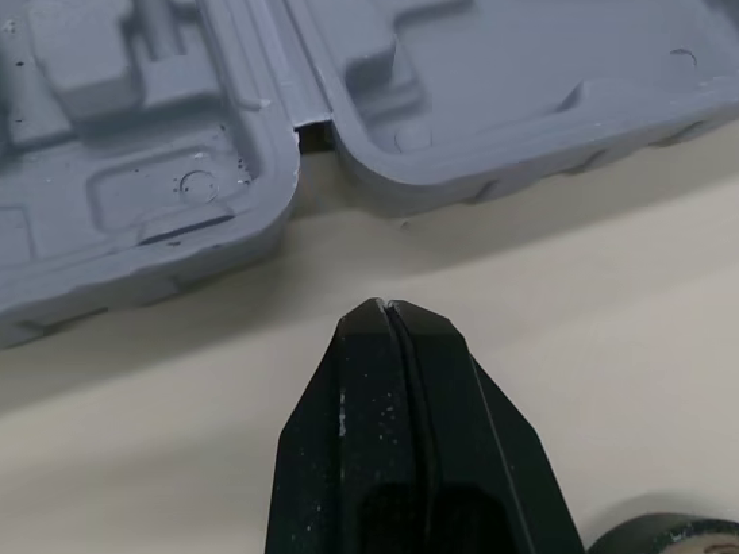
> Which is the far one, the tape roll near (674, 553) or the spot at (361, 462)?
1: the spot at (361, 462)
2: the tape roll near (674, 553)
2: the tape roll near (674, 553)
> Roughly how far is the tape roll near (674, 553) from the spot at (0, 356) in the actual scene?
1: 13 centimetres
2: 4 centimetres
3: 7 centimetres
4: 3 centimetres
1: 13 centimetres
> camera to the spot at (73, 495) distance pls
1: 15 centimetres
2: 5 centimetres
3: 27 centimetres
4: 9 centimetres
4: 9 centimetres
